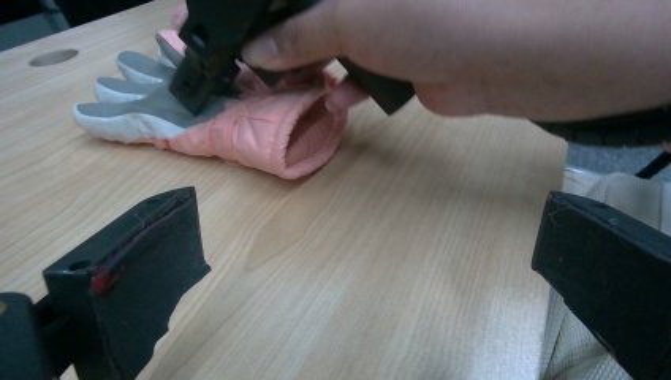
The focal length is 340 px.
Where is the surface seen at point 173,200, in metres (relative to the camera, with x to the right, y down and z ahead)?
(-0.039, 0.002, 0.081)

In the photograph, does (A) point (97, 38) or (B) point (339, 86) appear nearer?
(B) point (339, 86)

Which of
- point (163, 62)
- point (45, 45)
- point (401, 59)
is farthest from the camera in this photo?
point (45, 45)

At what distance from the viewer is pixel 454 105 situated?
5.89 inches

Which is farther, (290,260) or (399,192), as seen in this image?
(399,192)

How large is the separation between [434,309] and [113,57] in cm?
42.8

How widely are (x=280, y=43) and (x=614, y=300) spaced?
15.4 cm

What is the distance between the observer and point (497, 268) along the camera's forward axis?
0.532 ft

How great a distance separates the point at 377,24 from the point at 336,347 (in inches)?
5.09

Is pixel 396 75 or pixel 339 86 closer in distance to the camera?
pixel 396 75

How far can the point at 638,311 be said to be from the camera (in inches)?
2.60

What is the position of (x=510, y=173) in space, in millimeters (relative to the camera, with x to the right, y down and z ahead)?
(108, -10, 211)

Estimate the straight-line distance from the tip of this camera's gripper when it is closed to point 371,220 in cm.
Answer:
7.6

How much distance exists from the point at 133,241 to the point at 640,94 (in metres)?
0.158

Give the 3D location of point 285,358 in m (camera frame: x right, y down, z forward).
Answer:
(-0.020, 0.067, 0.137)

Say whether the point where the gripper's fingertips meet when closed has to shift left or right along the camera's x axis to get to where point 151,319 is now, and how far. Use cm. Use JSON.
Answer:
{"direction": "left", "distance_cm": 4.8}

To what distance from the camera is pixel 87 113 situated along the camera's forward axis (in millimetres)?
243

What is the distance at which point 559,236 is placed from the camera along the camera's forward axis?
0.083 meters

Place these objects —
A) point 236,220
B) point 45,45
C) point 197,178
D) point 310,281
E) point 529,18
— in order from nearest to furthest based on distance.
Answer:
point 529,18 → point 310,281 → point 236,220 → point 197,178 → point 45,45

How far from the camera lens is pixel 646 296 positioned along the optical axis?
6.5cm

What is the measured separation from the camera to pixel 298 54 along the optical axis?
162 mm

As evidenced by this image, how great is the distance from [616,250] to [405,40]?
98mm

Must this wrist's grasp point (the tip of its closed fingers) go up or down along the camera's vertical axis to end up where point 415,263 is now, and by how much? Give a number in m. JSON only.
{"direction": "down", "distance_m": 0.028}

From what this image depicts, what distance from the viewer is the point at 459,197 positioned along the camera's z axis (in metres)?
0.198

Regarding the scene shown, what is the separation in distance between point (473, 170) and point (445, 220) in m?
0.049

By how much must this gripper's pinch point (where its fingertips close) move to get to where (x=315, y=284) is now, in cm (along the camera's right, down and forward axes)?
(-1.9, 3.7, 4.8)

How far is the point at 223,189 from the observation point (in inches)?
8.37
